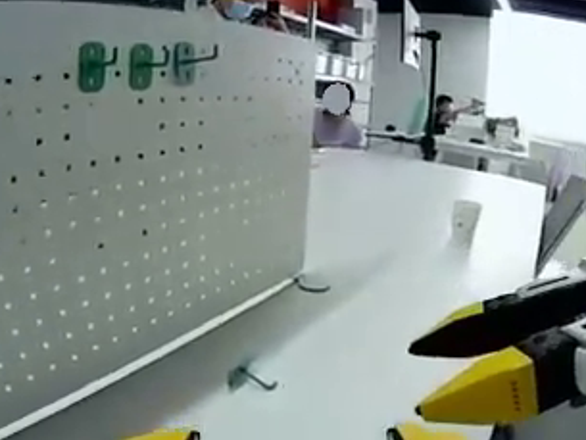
Prompt: Compute the norm of the vector from the white table at <321, 406> to the white perforated mounting plate at <14, 214>. (in millimetres)
Response: 331

Prompt: Please give distance of pixel <35, 283> from pixel <6, 235>. (in millimetres)
Response: 51

Prompt: What depth would a depth sensor at the camera report for the white perforated mounting plate at <14, 214>? (in millimetres)
Response: 269

Prompt: Report the depth value at the white table at <321, 406>. (in millimetres)
Response: 373

